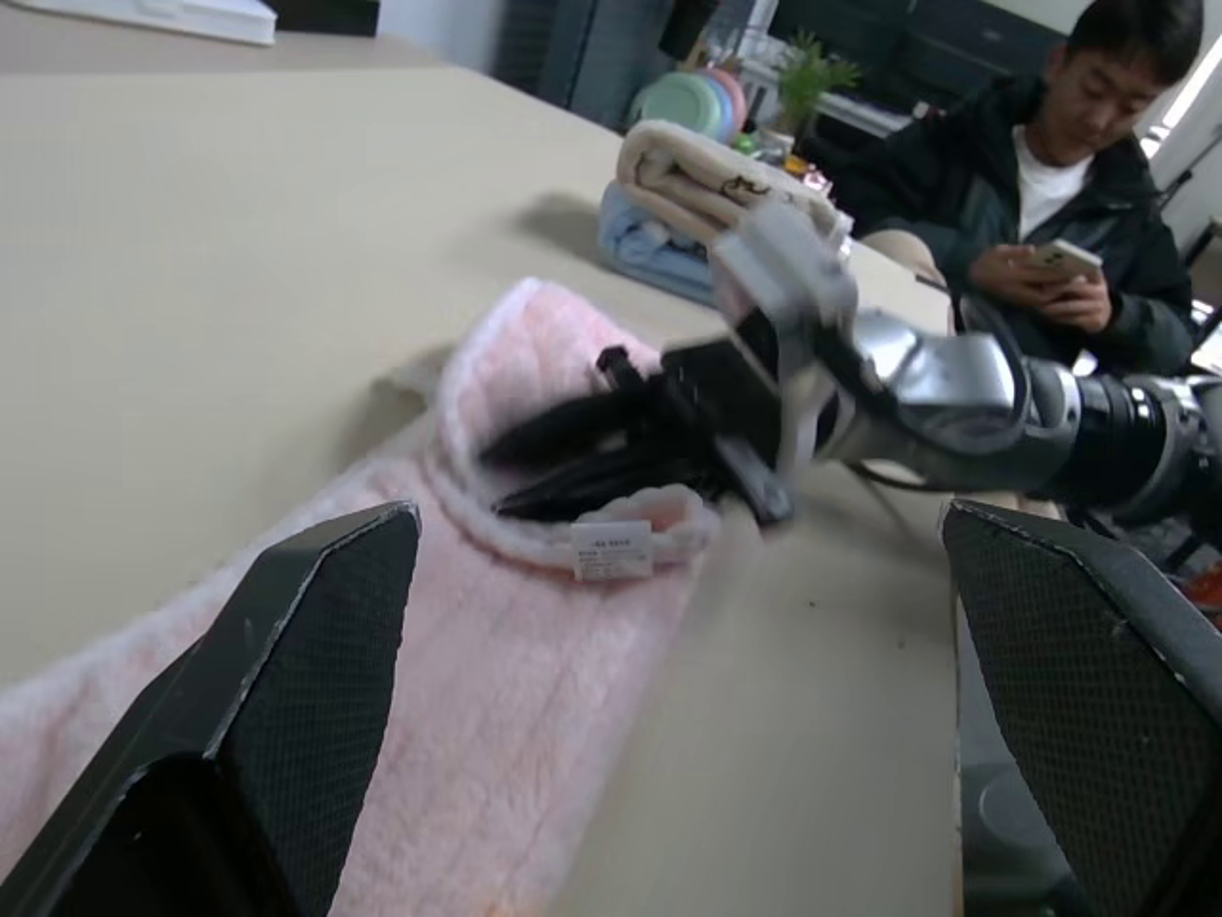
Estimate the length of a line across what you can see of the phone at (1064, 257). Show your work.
True size ≈ 8.1 cm
Opposite edges: (1041, 246), (1099, 275)
Apparent size = √((1099 - 1041)² + (275 - 246)²) = 65 px
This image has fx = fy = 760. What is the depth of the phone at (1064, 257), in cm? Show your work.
Distance = focal length × true size / apparent size = 760 × 8.1 / 65 = 94.7 cm
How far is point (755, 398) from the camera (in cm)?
25.1
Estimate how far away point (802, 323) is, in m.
0.224
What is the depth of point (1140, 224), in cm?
117.8
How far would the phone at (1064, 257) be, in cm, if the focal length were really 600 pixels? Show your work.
Distance = focal length × true size / apparent size = 600 × 8.1 / 65 = 74.8 cm
